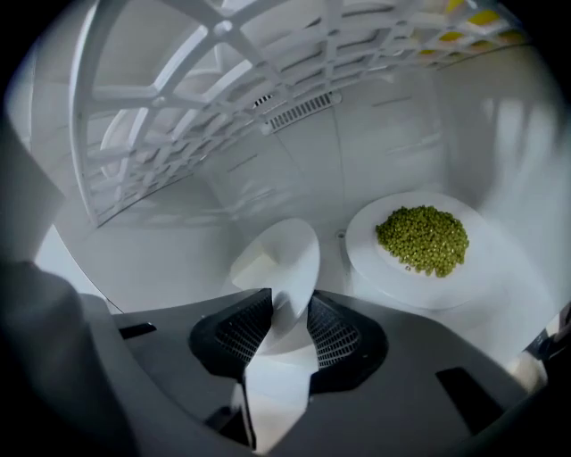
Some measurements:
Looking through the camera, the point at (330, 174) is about 16 centimetres away.
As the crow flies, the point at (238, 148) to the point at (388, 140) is 19 centimetres.
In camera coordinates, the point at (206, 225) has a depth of 18 centimetres.
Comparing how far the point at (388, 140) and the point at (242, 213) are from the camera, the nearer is the point at (388, 140).
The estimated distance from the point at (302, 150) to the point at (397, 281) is 17 centimetres.
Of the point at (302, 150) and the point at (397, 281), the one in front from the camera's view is the point at (397, 281).
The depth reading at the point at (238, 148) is 17 centimetres.
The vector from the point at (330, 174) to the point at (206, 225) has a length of 19 centimetres.
